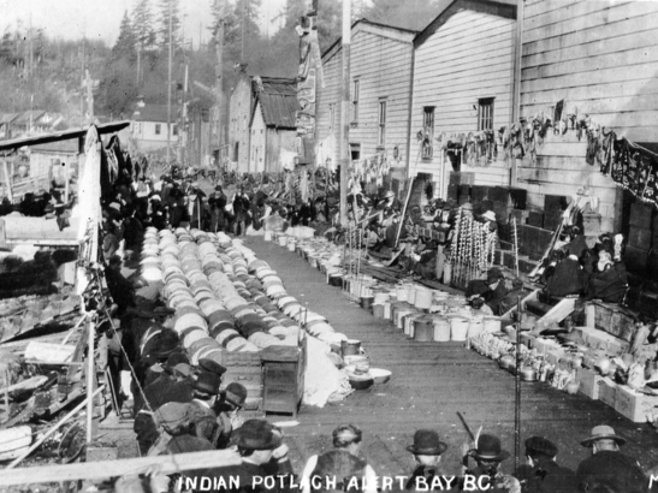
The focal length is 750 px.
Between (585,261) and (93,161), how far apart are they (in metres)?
8.79

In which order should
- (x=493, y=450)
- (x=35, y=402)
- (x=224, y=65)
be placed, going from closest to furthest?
(x=493, y=450) → (x=35, y=402) → (x=224, y=65)

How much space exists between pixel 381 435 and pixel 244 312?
4094mm

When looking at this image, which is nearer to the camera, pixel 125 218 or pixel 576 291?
pixel 576 291

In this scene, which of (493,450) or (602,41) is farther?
(602,41)

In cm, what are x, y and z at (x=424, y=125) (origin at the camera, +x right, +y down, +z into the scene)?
(308, -392, 2420)

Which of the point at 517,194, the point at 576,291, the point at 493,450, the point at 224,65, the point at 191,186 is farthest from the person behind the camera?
the point at 224,65

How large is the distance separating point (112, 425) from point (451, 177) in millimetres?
14934

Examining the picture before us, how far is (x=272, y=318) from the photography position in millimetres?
12213

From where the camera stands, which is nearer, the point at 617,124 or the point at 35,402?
the point at 35,402

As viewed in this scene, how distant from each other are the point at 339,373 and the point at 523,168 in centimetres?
983

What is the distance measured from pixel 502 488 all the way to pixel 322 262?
14192mm

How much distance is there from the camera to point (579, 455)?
8.27 metres

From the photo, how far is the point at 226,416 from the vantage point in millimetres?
7479

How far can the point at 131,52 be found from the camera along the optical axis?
61810 millimetres

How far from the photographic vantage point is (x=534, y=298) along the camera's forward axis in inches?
561

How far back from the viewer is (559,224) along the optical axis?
15515 millimetres

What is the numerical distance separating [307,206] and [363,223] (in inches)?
176

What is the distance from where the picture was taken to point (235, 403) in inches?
291

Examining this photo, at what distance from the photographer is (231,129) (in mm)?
54729

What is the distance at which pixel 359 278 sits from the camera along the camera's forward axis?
1717 cm

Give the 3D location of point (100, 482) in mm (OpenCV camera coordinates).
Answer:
(-2009, 2080, 6675)

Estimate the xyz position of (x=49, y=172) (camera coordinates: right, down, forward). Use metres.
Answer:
(-10.16, -2.70, 27.70)
